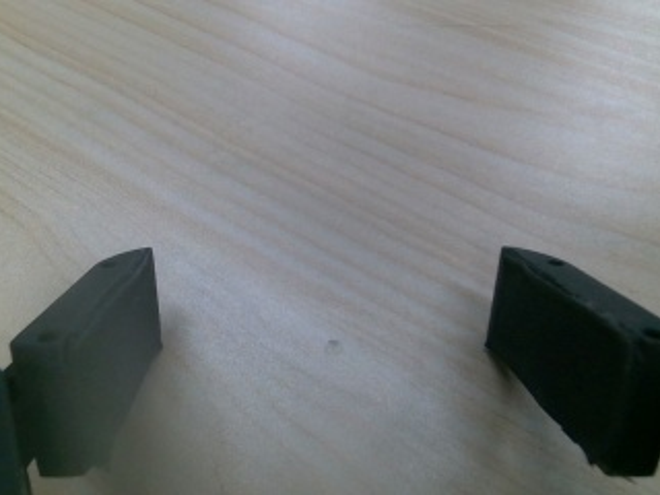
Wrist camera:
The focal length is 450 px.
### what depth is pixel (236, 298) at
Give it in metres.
Approx. 0.107 m.

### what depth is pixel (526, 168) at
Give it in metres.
Approx. 0.134 m.

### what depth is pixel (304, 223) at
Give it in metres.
Approx. 0.119 m.

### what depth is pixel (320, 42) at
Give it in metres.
Approx. 0.155 m.

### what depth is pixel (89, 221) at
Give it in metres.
Approx. 0.113 m.

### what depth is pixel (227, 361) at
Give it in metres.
Approx. 0.099 m.

